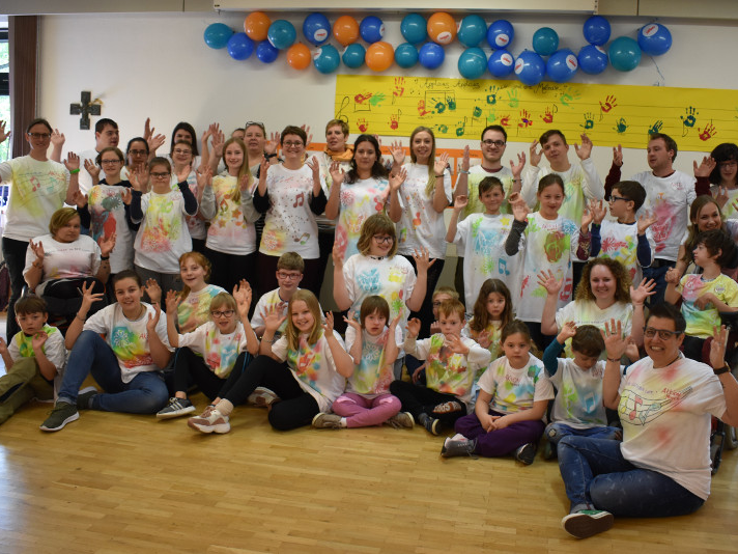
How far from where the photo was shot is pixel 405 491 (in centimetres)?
275

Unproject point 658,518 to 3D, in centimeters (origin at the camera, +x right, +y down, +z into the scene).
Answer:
(106, 88, 258)

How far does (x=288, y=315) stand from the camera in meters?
3.56

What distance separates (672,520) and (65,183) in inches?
150

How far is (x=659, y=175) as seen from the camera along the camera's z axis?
4.13 m

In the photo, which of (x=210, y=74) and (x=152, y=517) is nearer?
(x=152, y=517)

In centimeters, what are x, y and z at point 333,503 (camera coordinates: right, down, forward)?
(-13, 83, 261)

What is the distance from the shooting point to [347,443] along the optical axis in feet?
10.7

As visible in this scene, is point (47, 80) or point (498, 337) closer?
point (498, 337)

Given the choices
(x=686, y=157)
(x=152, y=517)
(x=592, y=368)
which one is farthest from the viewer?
(x=686, y=157)

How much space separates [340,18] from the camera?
5.39m

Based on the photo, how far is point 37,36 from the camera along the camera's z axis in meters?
6.23

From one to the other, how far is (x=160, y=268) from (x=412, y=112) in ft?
7.68

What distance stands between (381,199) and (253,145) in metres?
1.08

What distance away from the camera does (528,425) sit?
3121 mm

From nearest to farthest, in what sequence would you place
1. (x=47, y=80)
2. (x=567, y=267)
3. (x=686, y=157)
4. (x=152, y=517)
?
(x=152, y=517) < (x=567, y=267) < (x=686, y=157) < (x=47, y=80)

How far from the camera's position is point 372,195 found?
4004mm

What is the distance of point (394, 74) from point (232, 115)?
1.39m

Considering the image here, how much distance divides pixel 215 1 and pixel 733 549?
5077 millimetres

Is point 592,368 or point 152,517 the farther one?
point 592,368

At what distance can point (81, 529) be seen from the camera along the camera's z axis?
235cm

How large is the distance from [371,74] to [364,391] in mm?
2887

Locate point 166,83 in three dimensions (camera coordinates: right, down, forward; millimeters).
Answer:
(-1699, -1621, 5972)
